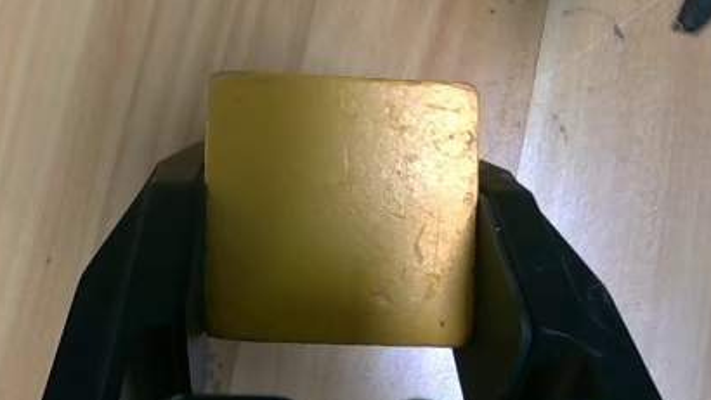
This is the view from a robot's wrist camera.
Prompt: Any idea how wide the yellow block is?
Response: Approx. 4cm.

